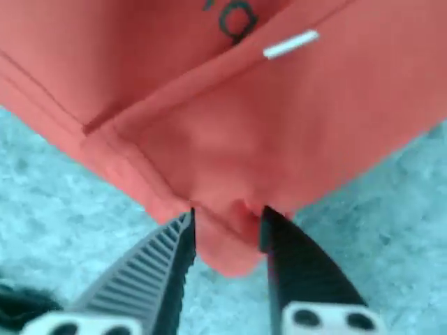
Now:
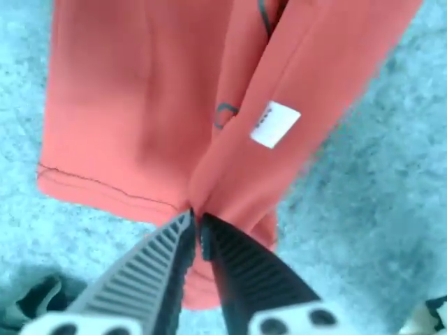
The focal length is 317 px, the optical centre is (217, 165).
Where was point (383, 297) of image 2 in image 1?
out of view
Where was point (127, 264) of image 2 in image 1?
on the gripper
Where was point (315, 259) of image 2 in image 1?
[263, 290]
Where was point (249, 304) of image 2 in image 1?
on the gripper
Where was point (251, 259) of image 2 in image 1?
on the gripper
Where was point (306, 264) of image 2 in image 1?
[252, 293]
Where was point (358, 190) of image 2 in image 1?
[336, 240]
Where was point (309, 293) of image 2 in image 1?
on the gripper
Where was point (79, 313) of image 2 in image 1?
on the gripper
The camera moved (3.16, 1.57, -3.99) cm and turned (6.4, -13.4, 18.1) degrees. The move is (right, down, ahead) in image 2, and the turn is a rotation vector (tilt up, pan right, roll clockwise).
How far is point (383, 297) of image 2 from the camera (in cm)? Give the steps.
Match in image 1: out of view, so can't triangulate
Depth by eye ~ 22.9 cm
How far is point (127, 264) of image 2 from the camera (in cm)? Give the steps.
Match in image 1: it moves with the camera, so can't triangulate
Depth by eye ~ 9.9 cm
